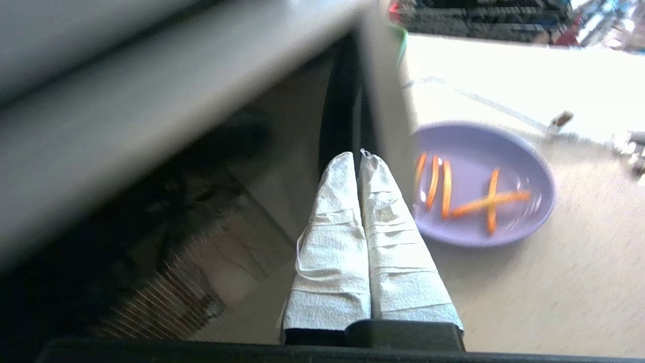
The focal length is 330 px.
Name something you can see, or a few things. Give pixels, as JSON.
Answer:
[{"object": "plate", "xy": [484, 187]}]

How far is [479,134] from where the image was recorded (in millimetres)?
443

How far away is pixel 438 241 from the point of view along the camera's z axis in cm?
35.7

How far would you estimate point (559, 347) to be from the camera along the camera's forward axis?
0.277m
